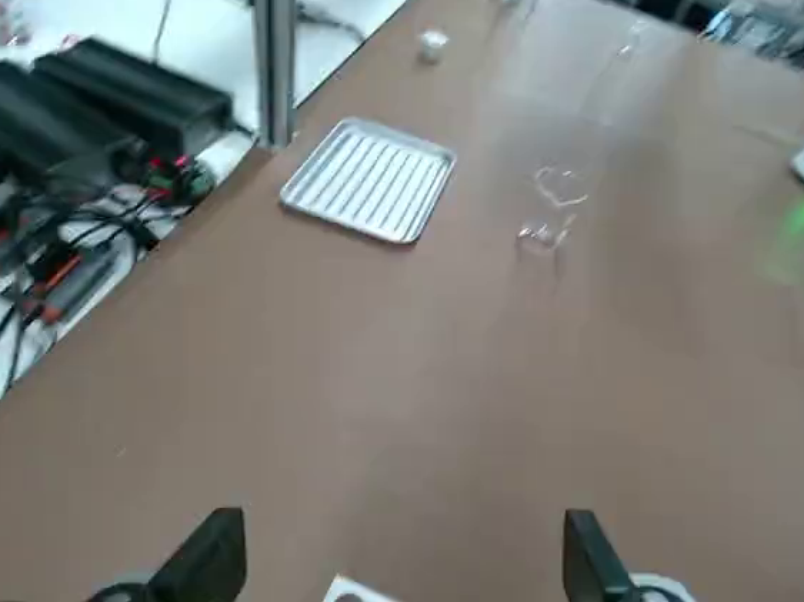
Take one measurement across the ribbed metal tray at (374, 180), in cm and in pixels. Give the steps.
Actual span ≈ 20.4 cm
Edges: (310, 157), (436, 202)
Span in the image = √((436 − 310)² + (202 − 157)²) = 134 px
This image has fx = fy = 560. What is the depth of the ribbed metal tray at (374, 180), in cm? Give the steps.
Distance from the camera = focal length × actual span / span in the image = 560 × 20.4 / 134 = 85.3 cm
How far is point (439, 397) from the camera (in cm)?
61.2
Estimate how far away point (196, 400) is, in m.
0.548
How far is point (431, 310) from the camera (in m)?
0.694
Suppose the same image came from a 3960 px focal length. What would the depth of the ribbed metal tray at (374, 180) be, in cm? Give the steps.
Distance from the camera = focal length × actual span / span in the image = 3960 × 20.4 / 134 = 602.9 cm
